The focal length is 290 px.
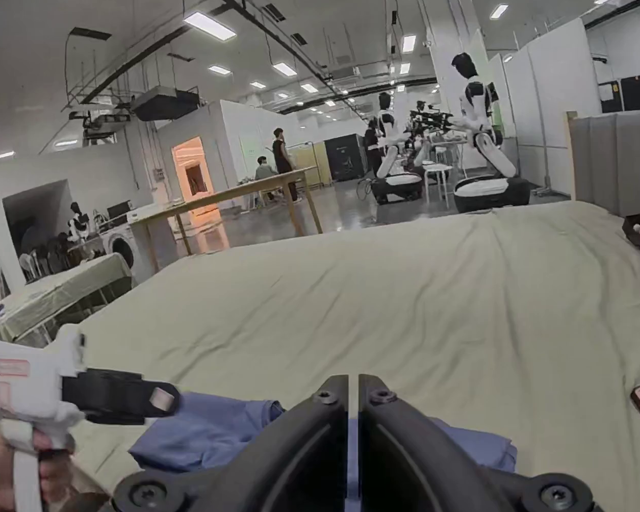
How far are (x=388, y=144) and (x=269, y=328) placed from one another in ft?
11.861

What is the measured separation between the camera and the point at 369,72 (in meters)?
7.333

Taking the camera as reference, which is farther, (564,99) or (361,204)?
(361,204)

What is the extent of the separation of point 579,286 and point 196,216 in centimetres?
830.7

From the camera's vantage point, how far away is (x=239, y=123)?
23.576 ft

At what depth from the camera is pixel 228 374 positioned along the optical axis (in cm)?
45.9

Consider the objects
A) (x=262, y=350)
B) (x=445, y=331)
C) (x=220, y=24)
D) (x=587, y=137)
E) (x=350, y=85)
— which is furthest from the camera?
(x=350, y=85)

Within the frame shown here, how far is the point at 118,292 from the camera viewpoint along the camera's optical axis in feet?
6.399

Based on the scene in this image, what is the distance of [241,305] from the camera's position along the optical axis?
2.382 ft

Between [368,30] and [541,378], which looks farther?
[368,30]

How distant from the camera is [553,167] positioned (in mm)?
2364

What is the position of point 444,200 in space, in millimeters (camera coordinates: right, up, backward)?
(1561, 711, -3366)

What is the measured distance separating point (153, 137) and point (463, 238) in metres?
8.805

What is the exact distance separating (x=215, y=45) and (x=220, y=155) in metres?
3.359

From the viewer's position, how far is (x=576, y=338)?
0.973 feet

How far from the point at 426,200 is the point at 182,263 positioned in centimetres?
314.6

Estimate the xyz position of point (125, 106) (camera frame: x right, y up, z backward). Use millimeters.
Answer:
(-5062, 3727, -5731)

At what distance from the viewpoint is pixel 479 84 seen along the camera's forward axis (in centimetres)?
185.3

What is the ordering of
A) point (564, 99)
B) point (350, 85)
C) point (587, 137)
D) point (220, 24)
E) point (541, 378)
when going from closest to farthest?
point (541, 378)
point (587, 137)
point (564, 99)
point (220, 24)
point (350, 85)

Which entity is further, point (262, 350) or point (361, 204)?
point (361, 204)

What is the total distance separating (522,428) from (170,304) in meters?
0.975

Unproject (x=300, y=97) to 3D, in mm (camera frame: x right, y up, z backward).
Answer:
(-666, 4650, -7737)

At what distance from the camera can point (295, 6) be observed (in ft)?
18.032
